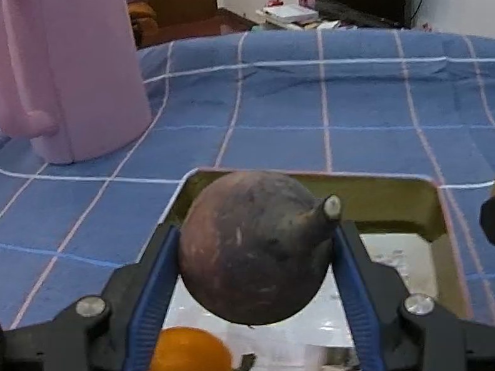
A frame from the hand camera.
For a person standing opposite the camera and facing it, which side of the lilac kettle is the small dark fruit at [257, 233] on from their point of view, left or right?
left
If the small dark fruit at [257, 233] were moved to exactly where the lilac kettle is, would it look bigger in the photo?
no
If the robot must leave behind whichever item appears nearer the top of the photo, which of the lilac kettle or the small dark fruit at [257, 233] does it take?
the small dark fruit
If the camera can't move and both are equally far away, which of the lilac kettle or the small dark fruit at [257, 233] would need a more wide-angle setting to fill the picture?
the lilac kettle
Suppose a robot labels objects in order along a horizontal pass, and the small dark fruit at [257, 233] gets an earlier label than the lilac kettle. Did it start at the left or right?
right
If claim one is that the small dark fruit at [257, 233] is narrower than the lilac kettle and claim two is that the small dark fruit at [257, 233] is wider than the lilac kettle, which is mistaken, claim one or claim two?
claim two
